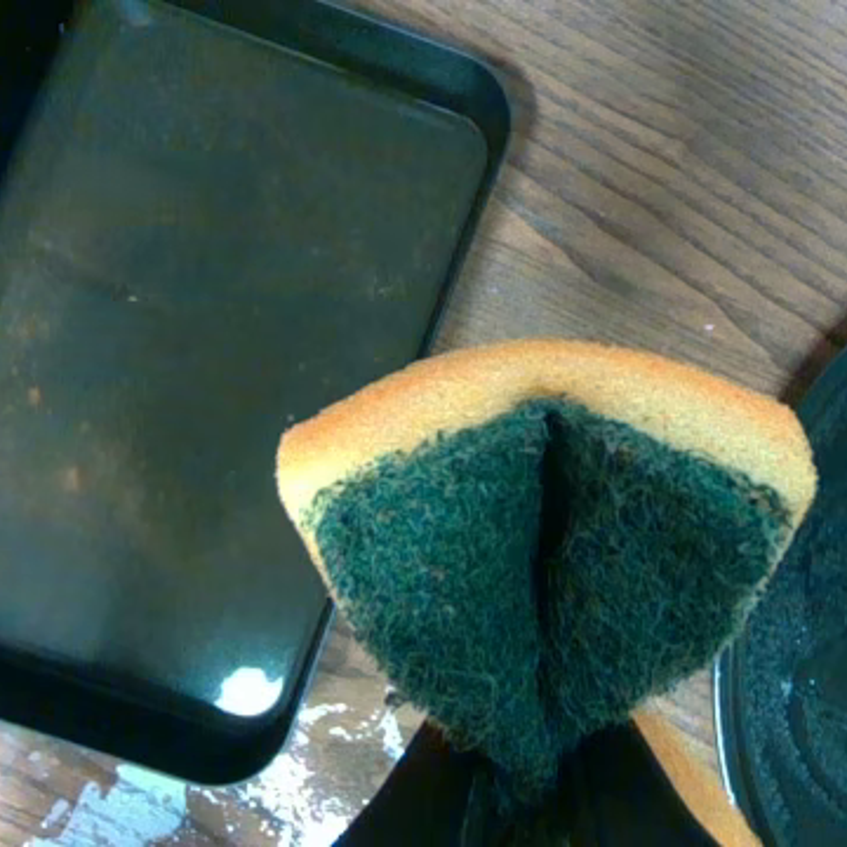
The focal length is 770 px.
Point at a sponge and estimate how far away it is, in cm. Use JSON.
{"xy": [549, 492], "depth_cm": 7.1}
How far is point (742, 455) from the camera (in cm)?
6.3
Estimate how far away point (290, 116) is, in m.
0.302
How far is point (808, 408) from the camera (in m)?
0.307
